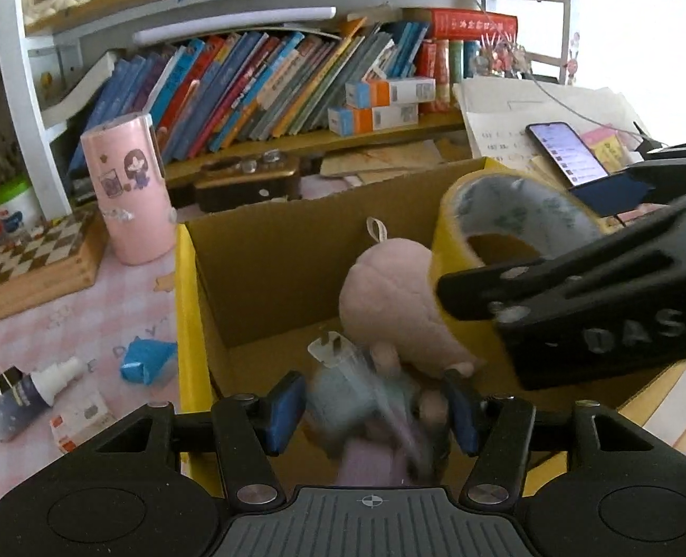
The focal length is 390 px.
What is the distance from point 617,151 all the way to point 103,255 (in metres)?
0.728

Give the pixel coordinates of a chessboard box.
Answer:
(19, 258)

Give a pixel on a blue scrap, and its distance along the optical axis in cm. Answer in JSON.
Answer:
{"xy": [146, 361], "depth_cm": 27.1}

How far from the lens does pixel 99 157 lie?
345 mm

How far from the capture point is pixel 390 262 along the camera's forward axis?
0.250 meters

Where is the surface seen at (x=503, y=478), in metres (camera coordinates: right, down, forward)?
(0.029, 0.037, 0.061)

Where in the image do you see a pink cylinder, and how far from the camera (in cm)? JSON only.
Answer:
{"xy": [127, 189], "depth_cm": 37.2}

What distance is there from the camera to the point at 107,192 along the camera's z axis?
1.205 feet

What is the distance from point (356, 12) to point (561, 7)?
1.499 ft

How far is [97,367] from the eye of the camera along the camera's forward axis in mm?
299

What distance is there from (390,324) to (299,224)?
0.091 m

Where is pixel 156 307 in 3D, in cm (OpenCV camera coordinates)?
(-18.6, 2.8, 36.1)

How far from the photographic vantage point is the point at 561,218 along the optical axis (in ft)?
0.565

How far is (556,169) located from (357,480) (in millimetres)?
480

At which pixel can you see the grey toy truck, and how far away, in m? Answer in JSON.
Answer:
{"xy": [357, 400], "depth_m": 0.118}

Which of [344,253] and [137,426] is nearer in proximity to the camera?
[137,426]

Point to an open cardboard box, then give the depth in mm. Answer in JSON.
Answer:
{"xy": [188, 321], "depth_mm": 170}

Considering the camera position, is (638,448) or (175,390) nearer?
(638,448)

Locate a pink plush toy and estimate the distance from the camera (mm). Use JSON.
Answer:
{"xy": [394, 300], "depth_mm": 240}

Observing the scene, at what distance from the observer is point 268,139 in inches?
24.53

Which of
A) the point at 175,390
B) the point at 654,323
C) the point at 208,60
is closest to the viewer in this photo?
the point at 654,323

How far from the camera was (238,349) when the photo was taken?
0.303 metres

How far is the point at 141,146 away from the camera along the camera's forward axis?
0.365 metres
